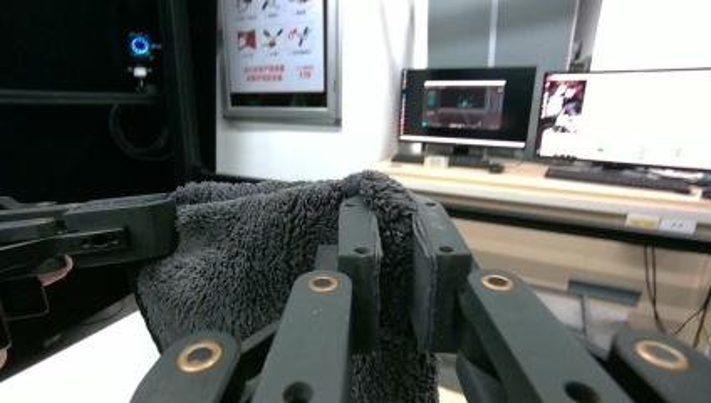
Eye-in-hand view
Which is at a greater distance from the camera, the point at column 309, row 104 or the towel at pixel column 252, row 244? Answer in a sentence.
Of the two, the point at column 309, row 104 and the towel at pixel column 252, row 244, the farther is the point at column 309, row 104.
Depth-wise, how much farther is the point at column 418, row 131 than the point at column 88, row 78 (centimeters)? Answer in a sentence.
The offset in depth of the point at column 418, row 131 relative to the point at column 88, row 78 is 55 cm.
Measure the straight-line distance from the towel at pixel column 252, row 244 to the point at column 309, row 104. (in centimeters) Answer in a sentence.
The distance of the towel at pixel column 252, row 244 from the point at column 309, row 104 is about 151 cm.
distance camera the point at column 403, row 94
(in centimeters) Answer in a sentence.
In camera coordinates, the point at column 403, row 94 has a depth of 184 cm.
